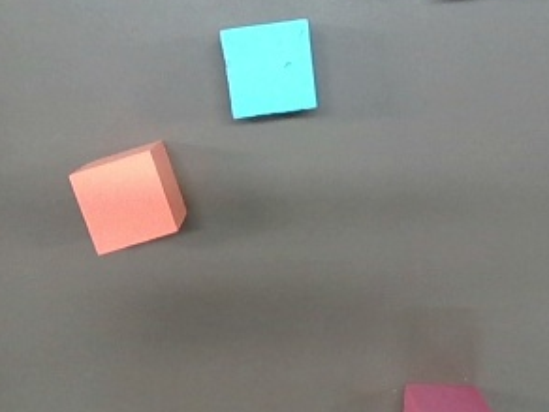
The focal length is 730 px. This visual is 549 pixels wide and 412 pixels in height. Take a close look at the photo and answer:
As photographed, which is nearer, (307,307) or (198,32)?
(198,32)

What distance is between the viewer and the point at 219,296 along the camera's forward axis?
581mm

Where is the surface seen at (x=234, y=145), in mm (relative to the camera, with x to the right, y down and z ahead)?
(-31, -46, 555)

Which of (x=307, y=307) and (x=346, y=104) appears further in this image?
(x=307, y=307)

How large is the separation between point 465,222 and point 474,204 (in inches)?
0.64

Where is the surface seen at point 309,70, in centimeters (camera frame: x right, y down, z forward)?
(2.3, -9.1, 48.6)

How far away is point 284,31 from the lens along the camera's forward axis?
0.480m

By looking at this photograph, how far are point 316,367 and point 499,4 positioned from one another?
0.314m

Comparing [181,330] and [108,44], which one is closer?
[108,44]

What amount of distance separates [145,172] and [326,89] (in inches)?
5.90

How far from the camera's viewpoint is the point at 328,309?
0.584 meters

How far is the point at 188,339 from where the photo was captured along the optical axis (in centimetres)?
58.9

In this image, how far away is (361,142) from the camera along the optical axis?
1.817ft

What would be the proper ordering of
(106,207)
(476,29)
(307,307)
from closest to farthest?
(106,207)
(476,29)
(307,307)

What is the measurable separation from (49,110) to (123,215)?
0.368 feet

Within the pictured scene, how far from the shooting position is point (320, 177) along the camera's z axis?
560 millimetres

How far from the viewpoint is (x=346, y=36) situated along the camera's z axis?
53.7 cm

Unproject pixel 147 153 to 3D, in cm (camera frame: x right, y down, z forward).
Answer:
(-8.6, -3.6, 49.5)

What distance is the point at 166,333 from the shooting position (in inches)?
23.15

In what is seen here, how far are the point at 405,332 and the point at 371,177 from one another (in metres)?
0.129

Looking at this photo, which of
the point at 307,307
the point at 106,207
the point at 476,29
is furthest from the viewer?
the point at 307,307

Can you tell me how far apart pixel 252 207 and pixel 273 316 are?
9.1 centimetres

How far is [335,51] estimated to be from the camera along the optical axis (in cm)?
53.9
